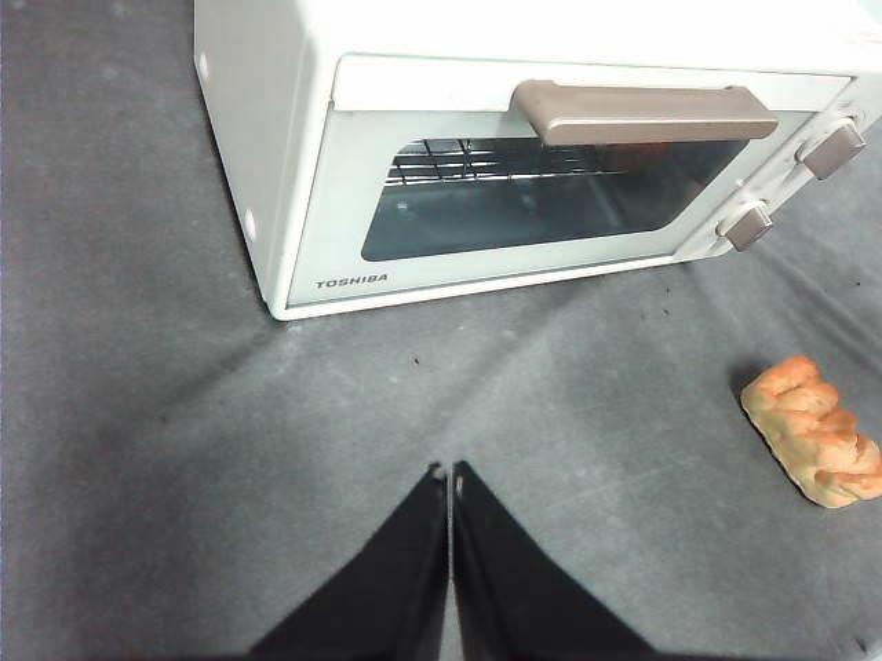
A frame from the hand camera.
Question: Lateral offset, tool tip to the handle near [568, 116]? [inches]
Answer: right 1.7

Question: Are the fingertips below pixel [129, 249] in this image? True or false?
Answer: true

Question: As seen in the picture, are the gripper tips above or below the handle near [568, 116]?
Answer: below

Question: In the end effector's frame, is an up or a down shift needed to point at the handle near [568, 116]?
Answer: up

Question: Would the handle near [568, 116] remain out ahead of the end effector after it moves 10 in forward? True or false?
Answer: false

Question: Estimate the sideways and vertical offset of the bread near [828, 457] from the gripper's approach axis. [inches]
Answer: right 9.5; down 5.8

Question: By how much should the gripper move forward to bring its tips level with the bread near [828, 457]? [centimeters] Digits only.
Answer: 24.5

